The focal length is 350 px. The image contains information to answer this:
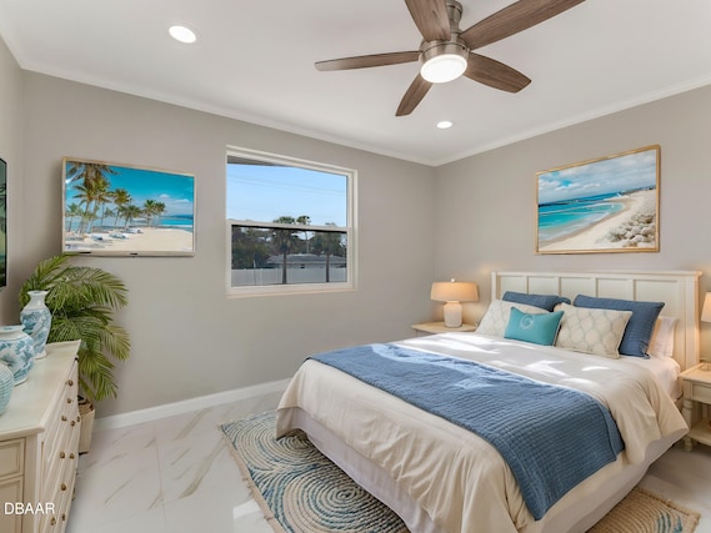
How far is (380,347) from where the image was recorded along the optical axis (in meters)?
2.71

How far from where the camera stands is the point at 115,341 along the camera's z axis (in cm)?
241

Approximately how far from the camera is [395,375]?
2.09 metres

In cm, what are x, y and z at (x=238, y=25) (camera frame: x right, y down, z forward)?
(-67, -138, 201)

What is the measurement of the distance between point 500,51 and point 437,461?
237 centimetres

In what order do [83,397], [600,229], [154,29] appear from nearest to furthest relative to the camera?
[154,29]
[83,397]
[600,229]

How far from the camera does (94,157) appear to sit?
8.50 ft

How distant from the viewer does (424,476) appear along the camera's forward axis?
1.46m

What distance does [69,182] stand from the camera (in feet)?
8.11

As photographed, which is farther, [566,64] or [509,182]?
[509,182]

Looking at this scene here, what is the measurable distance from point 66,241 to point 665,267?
14.6 ft

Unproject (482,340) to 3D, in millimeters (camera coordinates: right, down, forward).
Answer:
(1075, 622, 2990)

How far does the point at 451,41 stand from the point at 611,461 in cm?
210

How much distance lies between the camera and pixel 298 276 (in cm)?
372

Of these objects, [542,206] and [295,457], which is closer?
[295,457]

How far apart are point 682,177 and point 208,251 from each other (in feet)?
12.5

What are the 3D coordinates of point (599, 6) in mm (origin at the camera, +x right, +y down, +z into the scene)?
(1284, -1370, 1871)

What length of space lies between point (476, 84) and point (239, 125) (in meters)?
2.04

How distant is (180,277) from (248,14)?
198 centimetres

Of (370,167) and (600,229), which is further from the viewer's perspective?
(370,167)

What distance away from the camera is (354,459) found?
192cm

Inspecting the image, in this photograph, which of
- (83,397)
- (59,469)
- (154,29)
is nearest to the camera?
(59,469)

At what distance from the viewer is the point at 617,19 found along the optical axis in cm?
196
